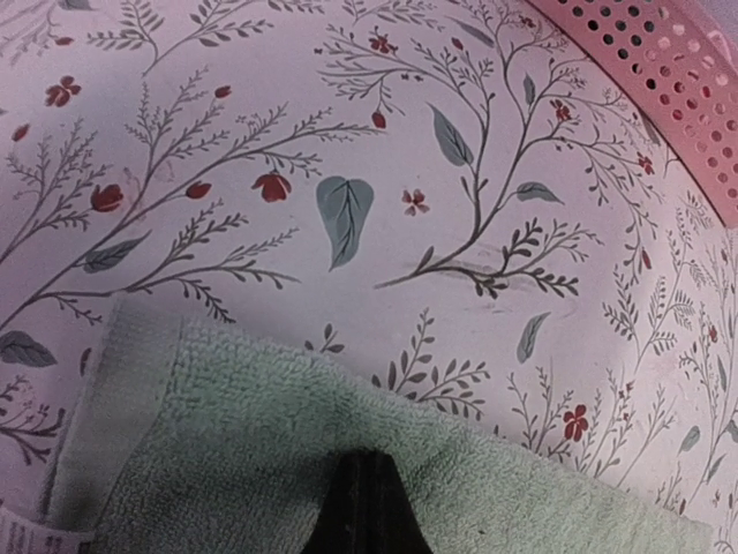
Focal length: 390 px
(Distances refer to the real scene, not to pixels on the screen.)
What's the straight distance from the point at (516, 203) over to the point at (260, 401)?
About 12.2 cm.
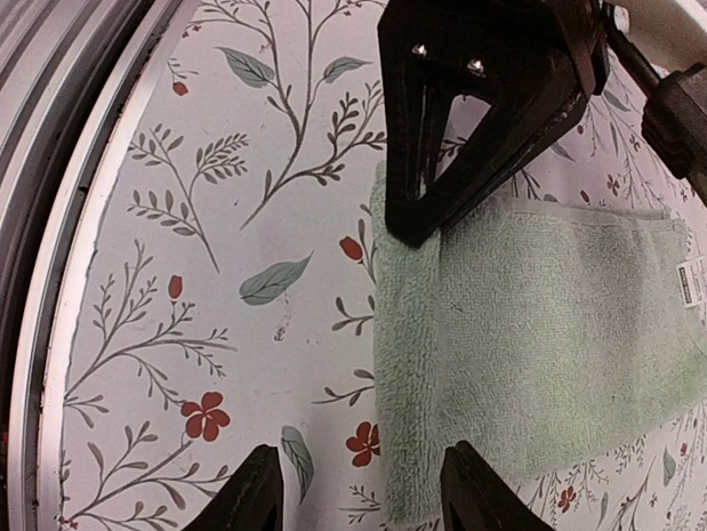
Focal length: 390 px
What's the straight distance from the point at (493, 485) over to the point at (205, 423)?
About 10.3 cm.
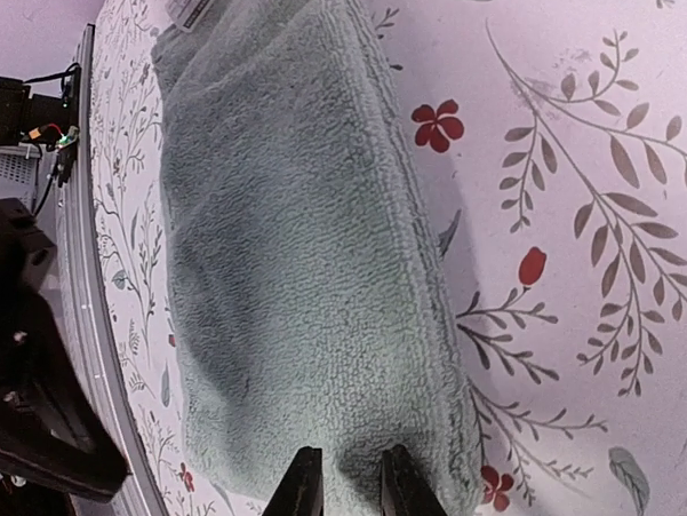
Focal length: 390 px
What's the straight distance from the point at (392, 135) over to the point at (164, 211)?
About 13.8 cm.
